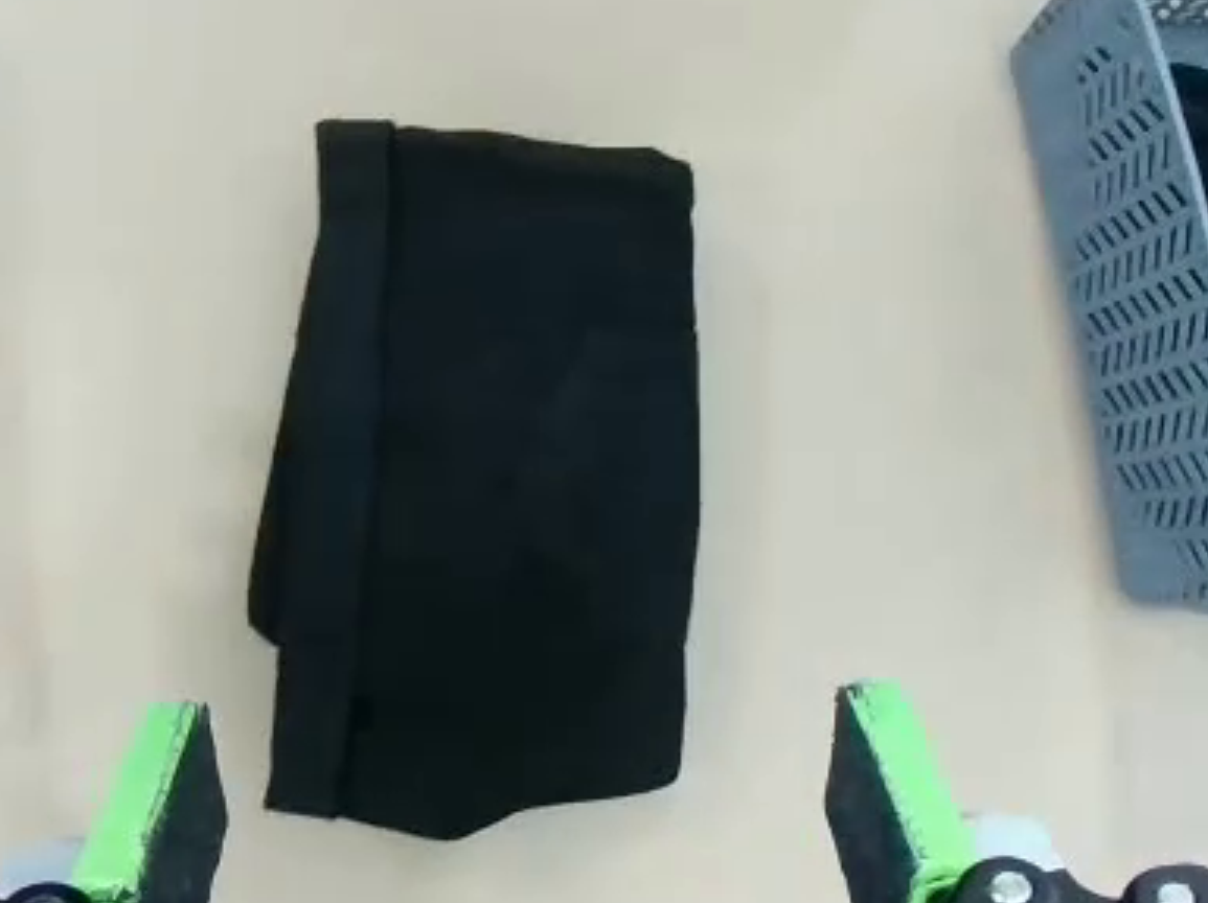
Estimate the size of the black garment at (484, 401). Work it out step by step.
Physical size: about 26.5 cm
Edges: (453, 834), (504, 137)
Size in the image = sqrt((504 - 453)^2 + (834 - 137)^2) = 699 px
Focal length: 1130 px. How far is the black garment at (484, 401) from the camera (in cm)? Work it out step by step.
Distance from the camera = focal length * physical size / size in the image = 1130 * 26.5 / 699 = 42.8 cm
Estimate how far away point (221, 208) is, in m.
0.478
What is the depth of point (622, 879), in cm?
43.5
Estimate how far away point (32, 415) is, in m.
0.460
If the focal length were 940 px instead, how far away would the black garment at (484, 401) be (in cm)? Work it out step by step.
Distance from the camera = focal length * physical size / size in the image = 940 * 26.5 / 699 = 35.6 cm
